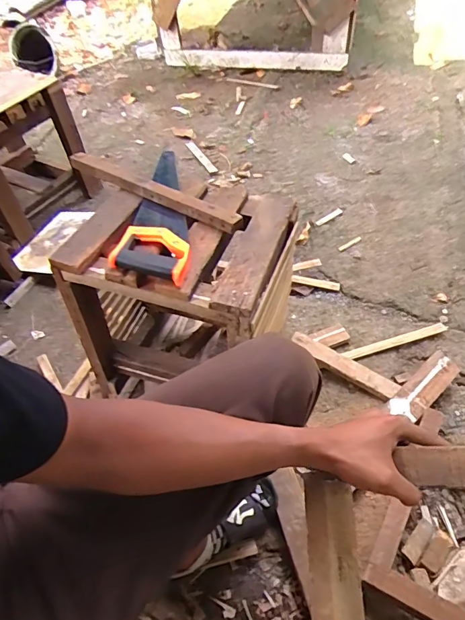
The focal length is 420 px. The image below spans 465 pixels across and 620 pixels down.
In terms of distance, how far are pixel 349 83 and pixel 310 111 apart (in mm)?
328

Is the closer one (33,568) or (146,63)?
(33,568)

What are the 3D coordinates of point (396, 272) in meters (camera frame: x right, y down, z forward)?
(0.477, -0.108, 1.210)

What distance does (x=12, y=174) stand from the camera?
1.49 meters

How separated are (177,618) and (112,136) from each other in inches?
71.78

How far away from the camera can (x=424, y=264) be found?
48.14 inches

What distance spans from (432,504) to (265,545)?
35.1 centimetres

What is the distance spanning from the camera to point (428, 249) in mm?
1260

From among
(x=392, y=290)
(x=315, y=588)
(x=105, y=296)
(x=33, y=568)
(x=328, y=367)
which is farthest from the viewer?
(x=392, y=290)

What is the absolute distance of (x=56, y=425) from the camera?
0.33 m

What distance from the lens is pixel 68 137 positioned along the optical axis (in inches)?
56.09

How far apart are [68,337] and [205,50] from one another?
177.3 centimetres

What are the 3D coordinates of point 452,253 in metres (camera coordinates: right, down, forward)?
(0.652, -0.166, 1.236)

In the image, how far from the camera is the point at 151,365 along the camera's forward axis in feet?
2.91

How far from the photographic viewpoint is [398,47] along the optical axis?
206.6cm

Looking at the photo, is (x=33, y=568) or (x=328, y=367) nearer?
(x=33, y=568)

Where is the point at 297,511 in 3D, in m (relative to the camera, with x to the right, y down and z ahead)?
(0.121, 0.376, 0.780)

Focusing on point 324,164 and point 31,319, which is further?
point 324,164

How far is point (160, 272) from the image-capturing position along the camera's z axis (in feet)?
2.11

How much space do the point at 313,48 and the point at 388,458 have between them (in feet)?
6.75

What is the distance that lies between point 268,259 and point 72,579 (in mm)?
488

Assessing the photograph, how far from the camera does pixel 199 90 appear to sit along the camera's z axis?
2138 millimetres

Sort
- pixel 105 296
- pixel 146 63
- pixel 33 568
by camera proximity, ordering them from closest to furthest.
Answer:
pixel 33 568 → pixel 105 296 → pixel 146 63
